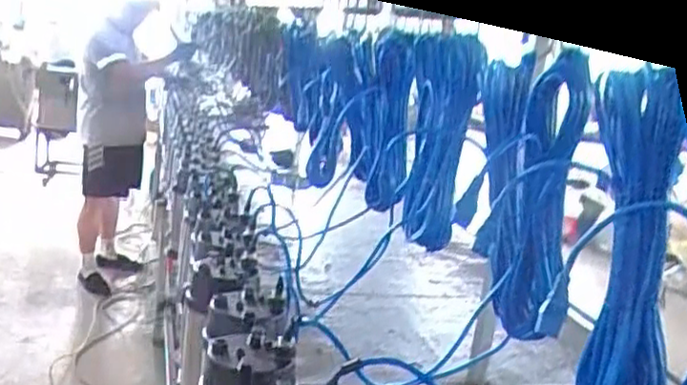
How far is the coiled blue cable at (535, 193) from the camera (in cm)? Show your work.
Edge pixels: (564, 49), (529, 339)
Actual size ≈ 37.6 cm
Apparent size = √((564 − 529)² + (339 − 49)²) = 292 px
Focal length ≈ 720 px
Depth = focal length × actual size ÷ apparent size = 720 × 37.6 ÷ 292 = 92.7 cm
